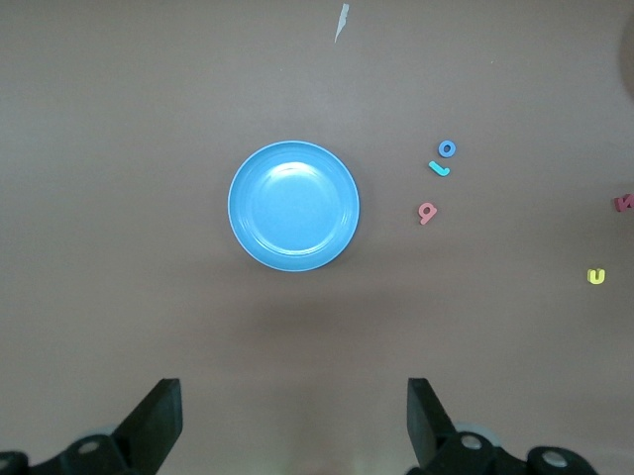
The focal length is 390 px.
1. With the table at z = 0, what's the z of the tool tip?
about 45.1 cm
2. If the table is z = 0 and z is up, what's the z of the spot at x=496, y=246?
about 0.0 cm
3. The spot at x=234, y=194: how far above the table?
about 1.8 cm
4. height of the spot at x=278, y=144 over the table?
about 2.0 cm
